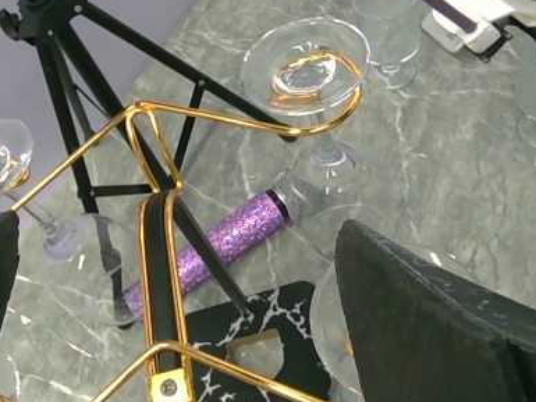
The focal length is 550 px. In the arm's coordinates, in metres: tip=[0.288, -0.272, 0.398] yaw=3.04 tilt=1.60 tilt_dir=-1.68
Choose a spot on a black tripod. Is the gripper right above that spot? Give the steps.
Black tripod: at (49, 7)
Going straight down, the gripper lands at: (270, 372)
Error right in the picture ≈ -0.150 m
Error up in the picture ≈ 0.293 m
Picture right, in the arm's axes = (cos(yaw), sin(yaw)) = (cos(3.04), sin(3.04)) = (-0.995, 0.101)
Picture up, in the arm's axes = (-sin(yaw), cos(yaw)) = (-0.101, -0.995)
Move = error right * picture right + error up * picture up = -0.150 * (-0.995, 0.101) + 0.293 * (-0.101, -0.995) = (0.120, -0.307) m
Target = tip + move = (0.288, -0.272) + (0.120, -0.307) = (0.408, -0.579) m
Distance to move = sqrt(0.120^2 + (-0.307)^2) = 0.330 m
Lined up (within 0.02 m)? 0.330 >= 0.02, so no
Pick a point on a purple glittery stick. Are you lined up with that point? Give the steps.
Purple glittery stick: at (259, 217)
Going straight down, the gripper lands at: (270, 372)
Error right in the picture ≈ -0.047 m
Error up in the picture ≈ 0.243 m
Picture right, in the arm's axes = (cos(yaw), sin(yaw)) = (cos(3.04), sin(3.04)) = (-0.995, 0.101)
Picture up, in the arm's axes = (-sin(yaw), cos(yaw)) = (-0.101, -0.995)
Move = error right * picture right + error up * picture up = -0.047 * (-0.995, 0.101) + 0.243 * (-0.101, -0.995) = (0.022, -0.247) m
Target = tip + move = (0.288, -0.272) + (0.022, -0.247) = (0.310, -0.519) m
Distance to move = sqrt(0.022^2 + (-0.247)^2) = 0.248 m
Lined up (within 0.02 m)? 0.248 >= 0.02, so no
